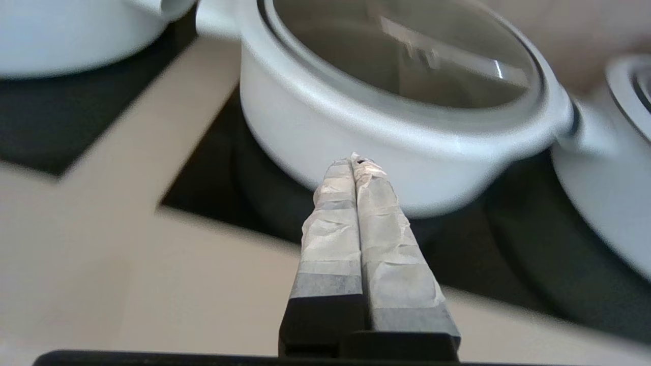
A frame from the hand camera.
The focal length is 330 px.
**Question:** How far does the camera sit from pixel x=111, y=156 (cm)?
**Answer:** 29.5

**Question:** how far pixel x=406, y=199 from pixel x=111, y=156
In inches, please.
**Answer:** 10.6

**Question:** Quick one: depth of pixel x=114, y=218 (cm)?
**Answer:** 26.2

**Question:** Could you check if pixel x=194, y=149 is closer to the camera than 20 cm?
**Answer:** no

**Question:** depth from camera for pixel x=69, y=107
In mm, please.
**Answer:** 317

